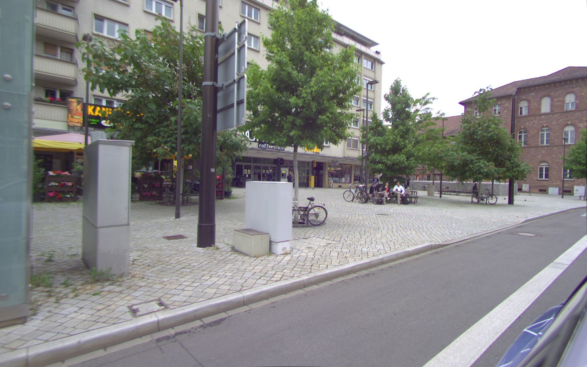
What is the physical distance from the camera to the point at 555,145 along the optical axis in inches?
1789

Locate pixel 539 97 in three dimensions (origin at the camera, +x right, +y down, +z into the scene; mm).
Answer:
(38768, -12333, 47136)

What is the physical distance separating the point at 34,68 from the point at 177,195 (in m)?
6.96

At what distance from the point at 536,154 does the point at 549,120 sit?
16.9ft

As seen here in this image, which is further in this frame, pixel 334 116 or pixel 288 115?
pixel 288 115

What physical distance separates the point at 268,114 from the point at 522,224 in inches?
396

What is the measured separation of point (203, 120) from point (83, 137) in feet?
42.9

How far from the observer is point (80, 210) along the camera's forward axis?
35.5 ft

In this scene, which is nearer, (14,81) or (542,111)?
(14,81)

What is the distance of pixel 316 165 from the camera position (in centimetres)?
3885

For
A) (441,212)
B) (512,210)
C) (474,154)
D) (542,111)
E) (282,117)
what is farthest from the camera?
(542,111)

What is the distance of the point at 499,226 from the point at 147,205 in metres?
13.6

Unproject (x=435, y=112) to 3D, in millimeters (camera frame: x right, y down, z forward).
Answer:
(13290, -5944, 27721)

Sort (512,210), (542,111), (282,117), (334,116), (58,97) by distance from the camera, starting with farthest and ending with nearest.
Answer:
(542,111) > (58,97) > (512,210) > (282,117) > (334,116)

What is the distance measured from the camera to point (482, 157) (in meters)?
21.0

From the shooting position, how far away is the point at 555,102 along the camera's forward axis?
4558 centimetres

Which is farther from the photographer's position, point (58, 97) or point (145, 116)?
point (58, 97)

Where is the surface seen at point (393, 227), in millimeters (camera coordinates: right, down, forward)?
(3188, 1408, 9263)

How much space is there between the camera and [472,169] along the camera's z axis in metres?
20.1

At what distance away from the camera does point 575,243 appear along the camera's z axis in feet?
25.4

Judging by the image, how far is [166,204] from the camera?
13.6 m

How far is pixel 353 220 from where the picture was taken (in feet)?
35.4

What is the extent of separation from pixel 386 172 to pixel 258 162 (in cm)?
1848
